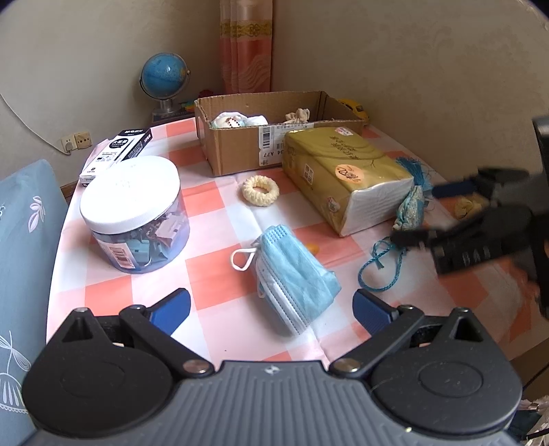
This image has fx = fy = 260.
**Distance from the surface at (361, 252) to the cardboard box at (240, 151)?
A. 26.2 centimeters
B. 18.5 centimeters**
B. 18.5 centimeters

**Any idea how far the blue tassel pouch at (410, 208) is from the tissue pack at (346, 175)?
A. 4.5 centimeters
B. 2.4 centimeters
C. 8.3 centimeters
D. 1.3 centimeters**
C. 8.3 centimeters

**how far is the checked tablecloth at (212, 220) from the surface at (443, 265) in real life
A. 6.1 centimeters
B. 22.2 centimeters
C. 11.7 centimeters**
B. 22.2 centimeters

**Camera-to-cardboard box at (240, 151) range?
A. 140.0 centimeters
B. 84.1 centimeters
C. 50.6 centimeters
D. 30.4 centimeters**
D. 30.4 centimeters

**What's the length of the vector from the surface at (70, 148) to the surface at (137, 144)?
A. 106.3 centimeters
B. 52.4 centimeters**
A. 106.3 centimeters

**Need depth of the tissue pack at (346, 175) from the camera.
A. 23.2 centimeters
B. 11.5 centimeters**
A. 23.2 centimeters

**With the blue tassel pouch at (410, 208) as zero, what's the depth of the surface at (137, 144)?
A. 1.2 centimeters
B. 2.6 centimeters
C. 12.0 centimeters
D. 5.6 centimeters**
C. 12.0 centimeters

**From where this photo was taken, how far away is the checked tablecloth at (212, 220)?
A. 27.0 centimeters
B. 40.6 centimeters
C. 12.0 centimeters
D. 18.0 centimeters**
A. 27.0 centimeters

